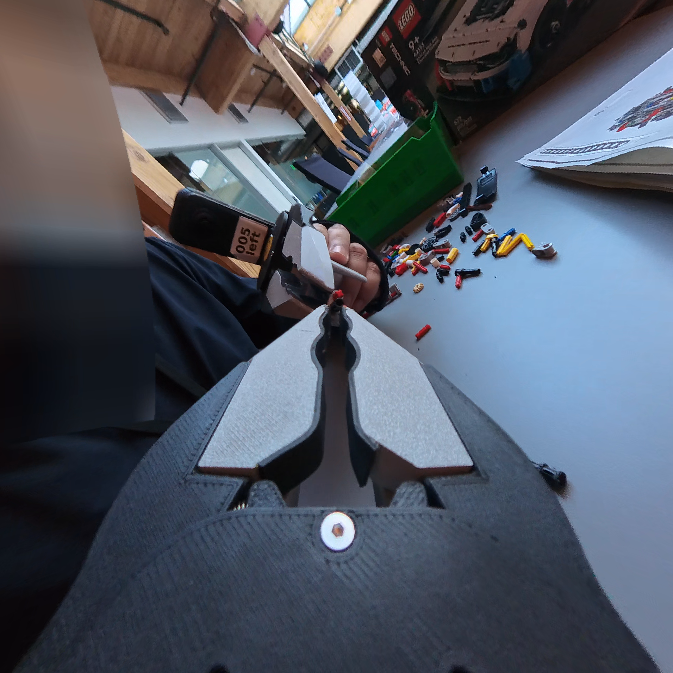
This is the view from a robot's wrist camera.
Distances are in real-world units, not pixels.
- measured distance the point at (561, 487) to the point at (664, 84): 34.5 cm
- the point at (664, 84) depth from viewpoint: 23.5 cm
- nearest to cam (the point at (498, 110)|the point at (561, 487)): The point at (561, 487)
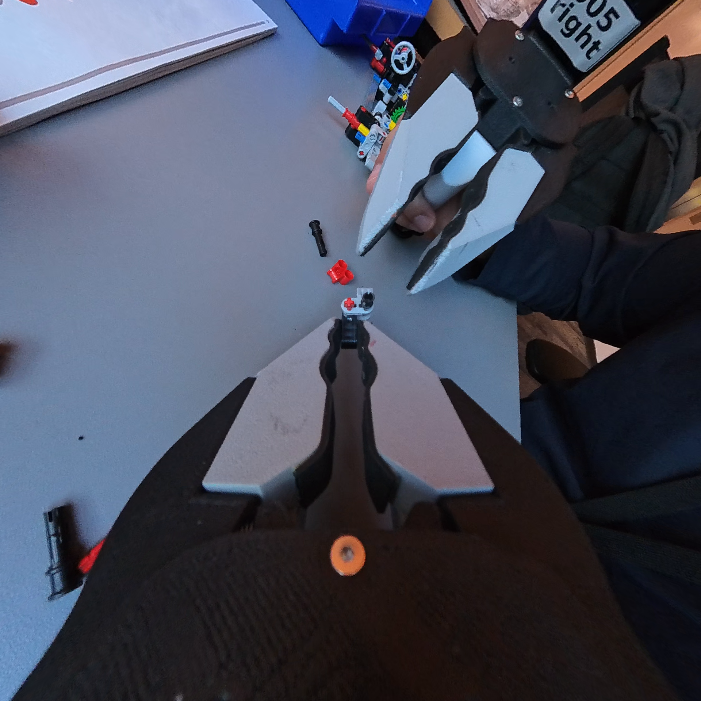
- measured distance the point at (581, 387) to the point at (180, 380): 33.7 cm
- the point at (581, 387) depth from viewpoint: 28.5 cm
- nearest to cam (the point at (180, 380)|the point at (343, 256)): The point at (180, 380)
